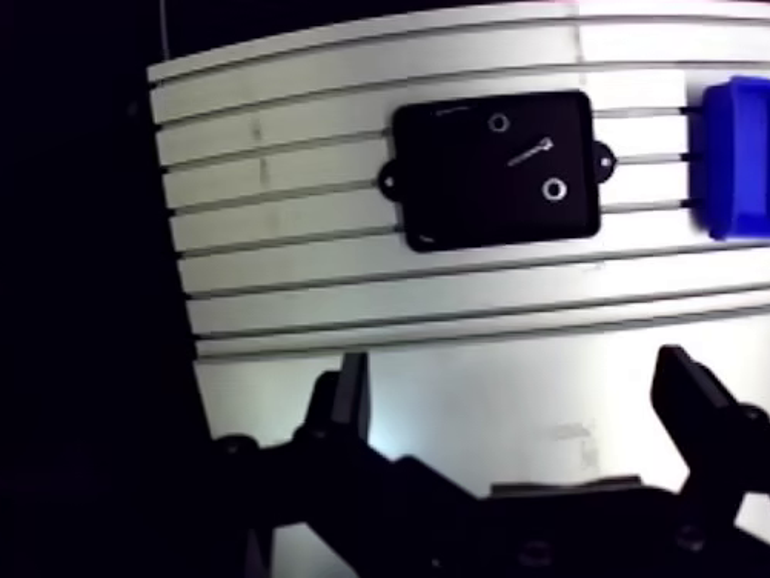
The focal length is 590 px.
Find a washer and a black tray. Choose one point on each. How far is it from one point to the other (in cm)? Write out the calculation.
Washer: at (554, 192), depth ≈ 58.2 cm
Black tray: at (454, 208), depth ≈ 59.4 cm
Gap in the image plane ≈ 10.3 cm
Depth gap = 59.4 - 58.2 = 1.2 cm
Distance = √(gap in the image plane² + depth gap²) = √(10.3² + 1.2²) = 10.4 cm
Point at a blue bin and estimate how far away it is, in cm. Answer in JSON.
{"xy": [716, 162], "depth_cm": 53.3}
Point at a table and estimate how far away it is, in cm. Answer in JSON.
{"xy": [302, 277], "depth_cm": 63.9}
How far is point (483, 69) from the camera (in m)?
0.567
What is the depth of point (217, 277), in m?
0.648
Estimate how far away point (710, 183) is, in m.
0.557
